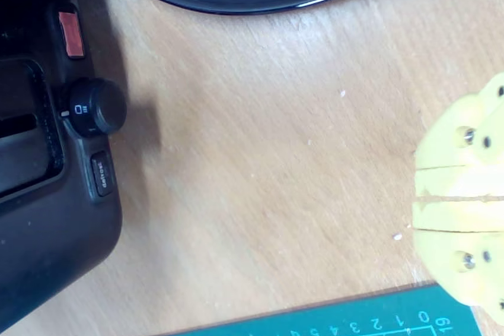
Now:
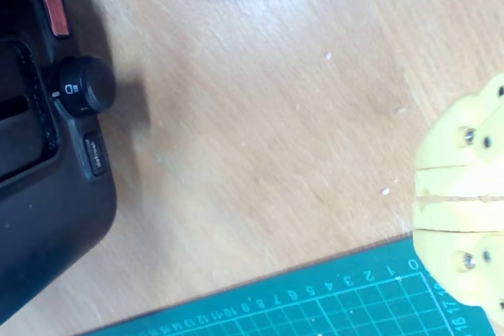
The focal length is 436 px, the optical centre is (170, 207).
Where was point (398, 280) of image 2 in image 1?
[407, 332]
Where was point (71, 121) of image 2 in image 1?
[79, 141]
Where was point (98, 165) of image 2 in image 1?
[104, 185]
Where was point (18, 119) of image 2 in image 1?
[24, 137]
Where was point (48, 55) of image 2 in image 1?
[60, 75]
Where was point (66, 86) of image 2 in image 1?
[76, 107]
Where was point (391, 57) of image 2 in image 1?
[408, 98]
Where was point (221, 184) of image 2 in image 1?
[228, 214]
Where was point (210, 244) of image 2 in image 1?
[213, 274]
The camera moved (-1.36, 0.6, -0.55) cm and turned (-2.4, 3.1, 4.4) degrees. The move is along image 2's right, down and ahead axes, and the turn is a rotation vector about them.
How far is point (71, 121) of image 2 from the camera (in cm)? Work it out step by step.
In image 1: (79, 141)
Lens distortion: small
Corrected for the turn = (79, 141) rotated by (2.4, -3.1, -4.4) degrees = (48, 129)
Disparity in x = 48 − 71 = -23 px
Pixels from centre = 48 − 170 = -122 px
Depth = (focal length × move right − pixels from centre × move ahead) / disparity = (436 × (-1.36) − (-122) × (-0.55)) / (-23) = (-592.96 − 67.1) / (-23) = -660.06 / (-23) = 28.7 cm
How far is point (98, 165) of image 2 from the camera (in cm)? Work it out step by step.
In image 1: (104, 185)
Lens distortion: small
Corrected for the turn = (104, 185) rotated by (2.4, -3.1, -4.4) degrees = (77, 172)
Disparity in x = 77 − 98 = -21 px
Pixels from centre = 77 − 170 = -93 px
Depth = (focal length × move right − pixels from centre × move ahead) / disparity = (436 × (-1.36) − (-93) × (-0.55)) / (-21) = (-592.96 − 51.15) / (-21) = -644.11 / (-21) = 30.7 cm
